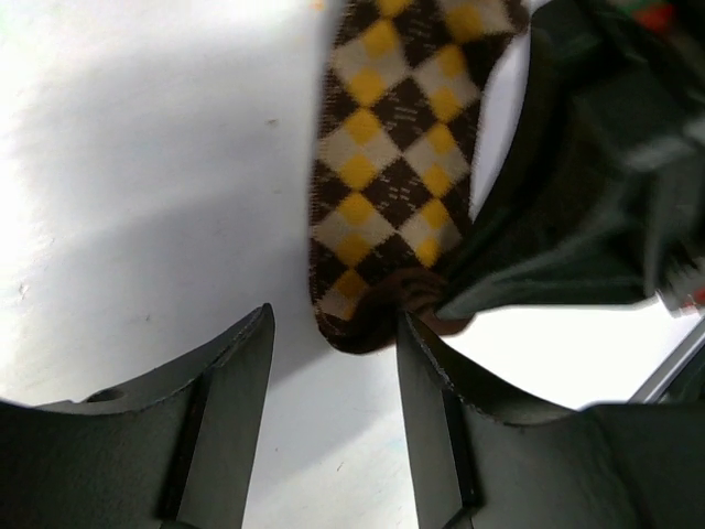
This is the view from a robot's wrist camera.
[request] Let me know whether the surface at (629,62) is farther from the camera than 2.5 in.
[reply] Yes.
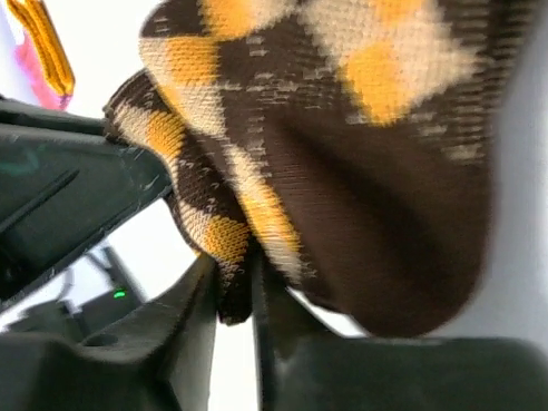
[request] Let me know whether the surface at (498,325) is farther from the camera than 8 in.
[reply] No.
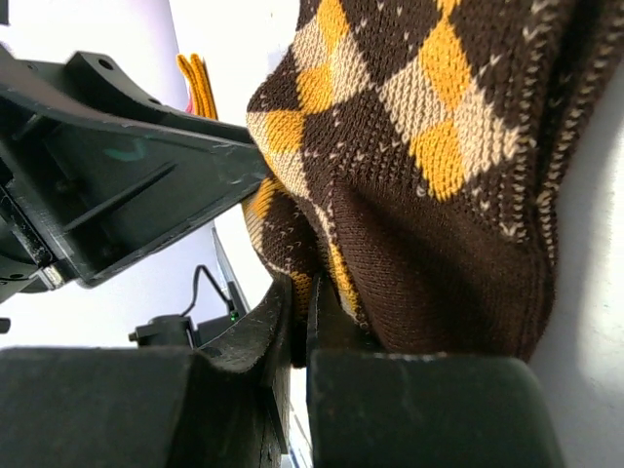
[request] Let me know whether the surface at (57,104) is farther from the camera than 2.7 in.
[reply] Yes.
